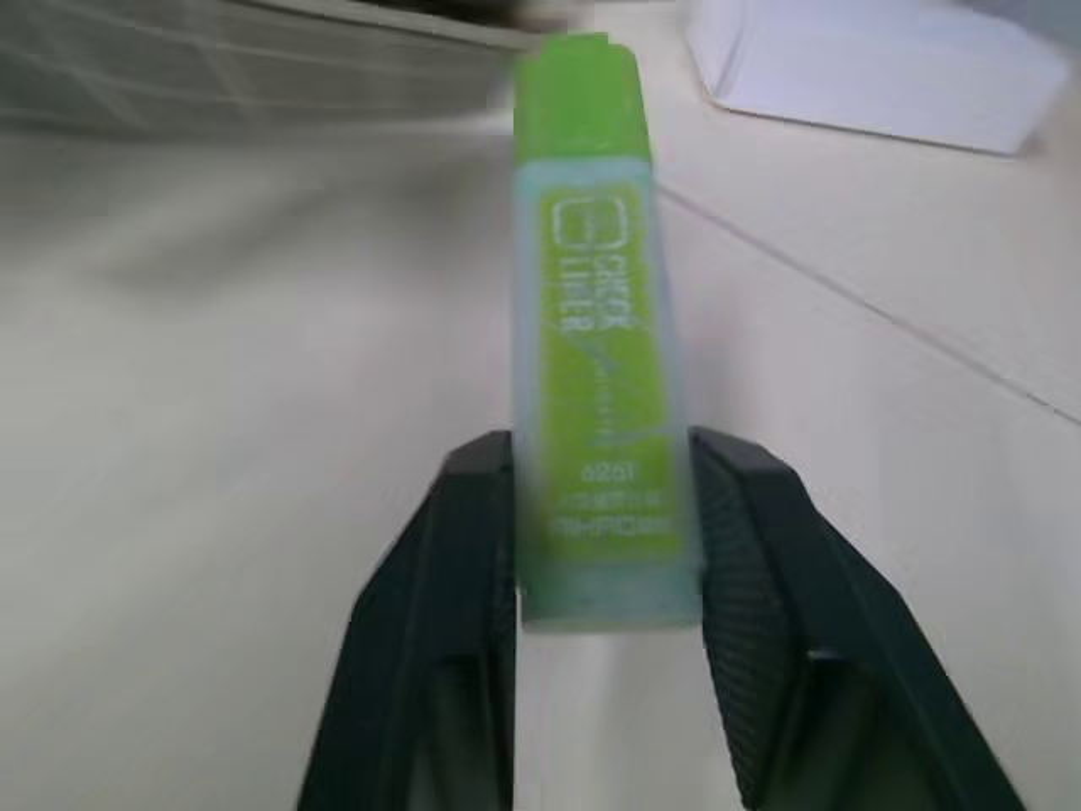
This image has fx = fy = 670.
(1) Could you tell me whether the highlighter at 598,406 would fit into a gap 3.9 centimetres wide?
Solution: yes
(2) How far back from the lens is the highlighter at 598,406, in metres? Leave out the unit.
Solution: 0.088
